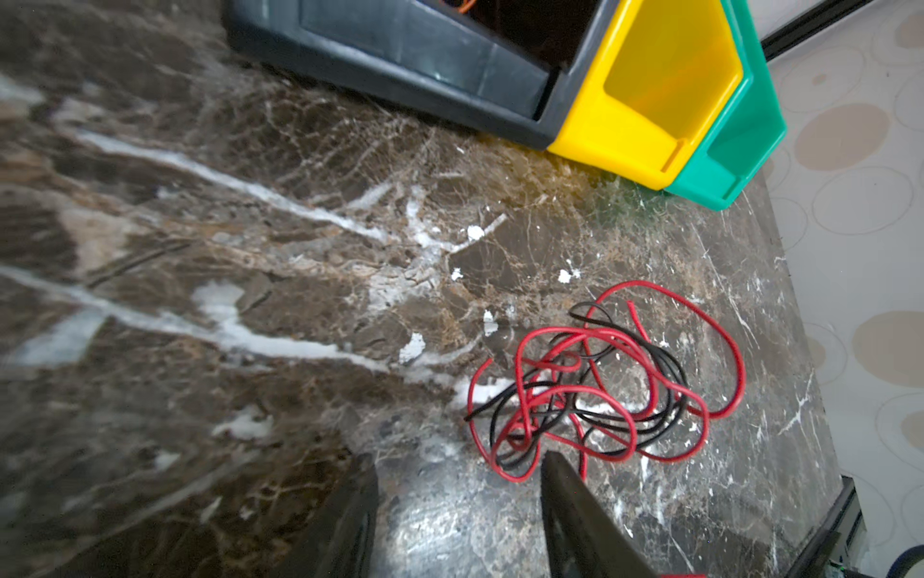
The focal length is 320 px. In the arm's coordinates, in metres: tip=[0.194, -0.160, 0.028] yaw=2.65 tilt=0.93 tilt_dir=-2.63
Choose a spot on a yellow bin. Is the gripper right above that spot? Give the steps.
Yellow bin: at (665, 73)
Where the gripper would land: (416, 461)
Error right in the image ≈ 0.144 m
Error up in the image ≈ 0.202 m
Image right, in the arm's axes = (cos(yaw), sin(yaw)) = (cos(2.65), sin(2.65)) = (-0.882, 0.472)
Image up, in the arm's axes = (-sin(yaw), cos(yaw)) = (-0.472, -0.882)
Move = error right × image right + error up × image up = 0.144 × (-0.882, 0.472) + 0.202 × (-0.472, -0.882) = (-0.222, -0.110) m
Goal = tip + move = (0.194, -0.160) + (-0.222, -0.110) = (-0.028, -0.270) m
Length of the move = √((-0.222)² + (-0.110)²) = 0.248 m
Lined up (within 0.02 m)? 0.248 ≥ 0.02, so no
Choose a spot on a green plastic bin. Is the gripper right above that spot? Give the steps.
Green plastic bin: at (746, 133)
Where the gripper would land: (416, 461)
Error right in the image ≈ 0.267 m
Error up in the image ≈ 0.211 m
Image right, in the arm's axes = (cos(yaw), sin(yaw)) = (cos(2.65), sin(2.65)) = (-0.882, 0.472)
Image up, in the arm's axes = (-sin(yaw), cos(yaw)) = (-0.472, -0.882)
Move = error right × image right + error up × image up = 0.267 × (-0.882, 0.472) + 0.211 × (-0.472, -0.882) = (-0.335, -0.060) m
Goal = tip + move = (0.194, -0.160) + (-0.335, -0.060) = (-0.141, -0.220) m
Length of the move = √((-0.335)² + (-0.060)²) = 0.340 m
Lined up (within 0.02 m)? 0.340 ≥ 0.02, so no
